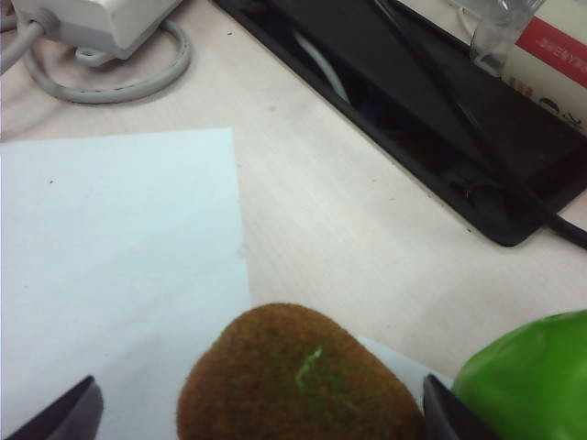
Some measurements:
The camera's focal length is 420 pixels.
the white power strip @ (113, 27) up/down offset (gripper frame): 0.053 m up
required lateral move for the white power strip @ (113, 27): left
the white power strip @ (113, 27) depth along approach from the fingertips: 0.169 m
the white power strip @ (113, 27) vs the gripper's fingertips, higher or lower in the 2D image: higher
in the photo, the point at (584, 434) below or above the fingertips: below
